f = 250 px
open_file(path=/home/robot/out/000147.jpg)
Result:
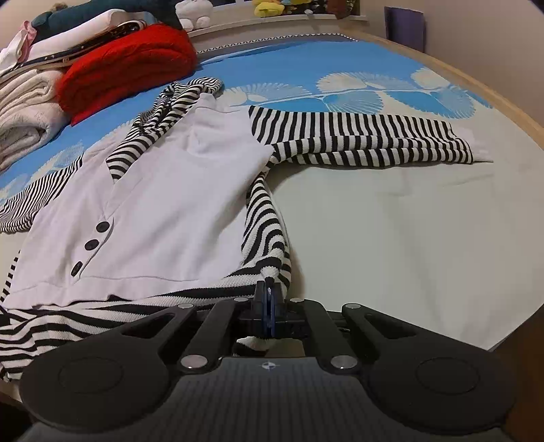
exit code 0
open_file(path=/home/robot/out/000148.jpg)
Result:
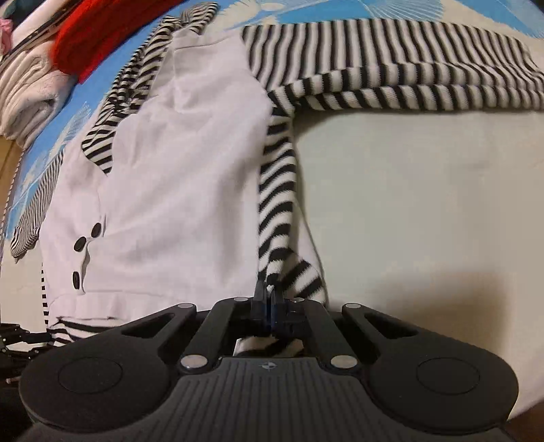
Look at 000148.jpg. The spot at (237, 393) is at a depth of 4.7cm.
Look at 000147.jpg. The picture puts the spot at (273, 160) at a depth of 30.0cm.
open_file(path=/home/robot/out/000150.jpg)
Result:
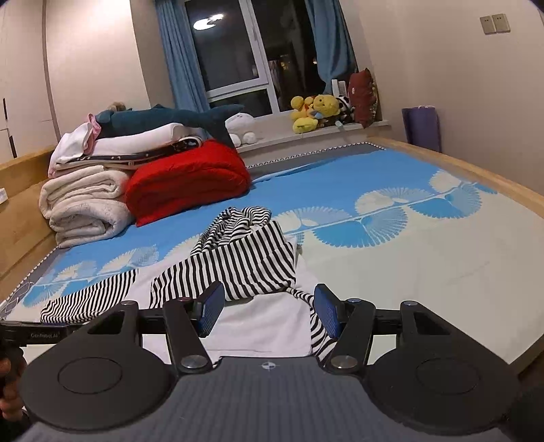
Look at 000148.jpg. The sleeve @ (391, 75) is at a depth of 16.0cm.
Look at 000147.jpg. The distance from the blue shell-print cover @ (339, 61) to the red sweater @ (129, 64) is 72.3cm.
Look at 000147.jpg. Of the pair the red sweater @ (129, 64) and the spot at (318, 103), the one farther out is the red sweater @ (129, 64).
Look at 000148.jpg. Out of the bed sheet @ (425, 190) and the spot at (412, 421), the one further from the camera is the bed sheet @ (425, 190).
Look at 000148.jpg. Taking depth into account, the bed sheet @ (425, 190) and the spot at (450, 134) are 5.9cm apart.
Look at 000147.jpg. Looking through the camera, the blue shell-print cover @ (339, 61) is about 67.4cm away.
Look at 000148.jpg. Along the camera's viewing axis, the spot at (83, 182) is 32.1cm out.
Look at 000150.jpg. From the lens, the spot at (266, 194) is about 103.1cm away.
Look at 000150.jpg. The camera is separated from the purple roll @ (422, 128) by 115.5cm.
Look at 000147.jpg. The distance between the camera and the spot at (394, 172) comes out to 30.0cm.
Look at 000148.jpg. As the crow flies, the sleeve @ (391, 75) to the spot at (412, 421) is 21.7cm.
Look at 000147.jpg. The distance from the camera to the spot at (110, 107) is 74.7cm.
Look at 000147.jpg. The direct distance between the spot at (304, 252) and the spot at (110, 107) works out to 94.6cm.
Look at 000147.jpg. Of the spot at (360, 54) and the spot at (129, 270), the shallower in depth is the spot at (129, 270).
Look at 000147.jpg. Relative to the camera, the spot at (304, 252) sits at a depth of 24.2cm.
